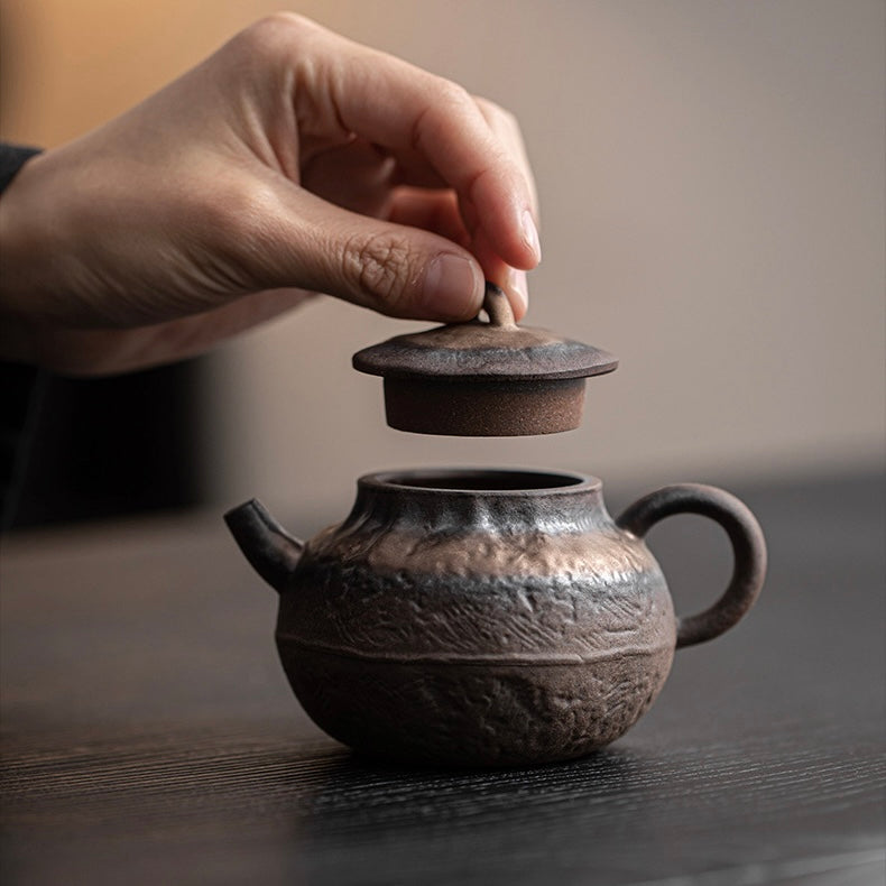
How much deeper does the spot at pixel 68,231 sit in the image than the teapot handle near 737,537? (in cm) Answer: about 9.2 cm
From where the camera stands, is the spot at pixel 264,236 or the teapot lid closer? Answer: the teapot lid
Need depth of the teapot rim from the camera. (in cm) Answer: about 59.6 cm
If I'm looking through this camera, how far away is the ceramic teapot near 486,614? (in cm) Answer: about 53.0 cm
